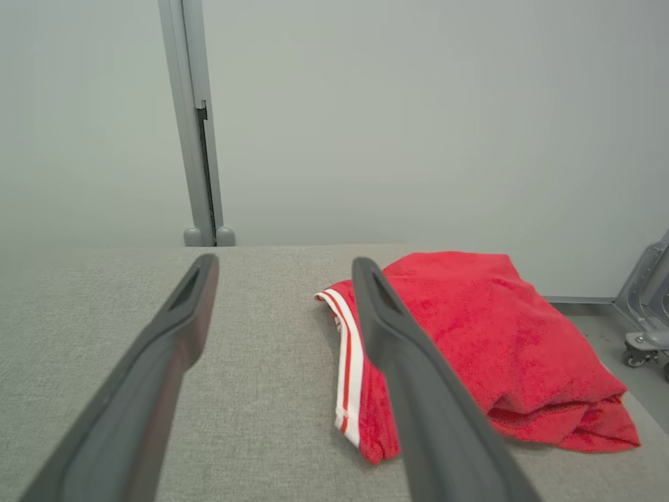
(1) Can you tell how far point 19,411 is from the camera?
Solution: about 21.0 cm
(2) i need the depth for point 242,174
Solution: about 65.5 cm
(3) Quick one: depth of point 283,32?
Solution: about 54.1 cm
(4) Say the depth of point 259,170.
Solution: about 65.6 cm
(5) Where along the depth axis is point 406,123, counting from the camera?
Solution: about 64.4 cm
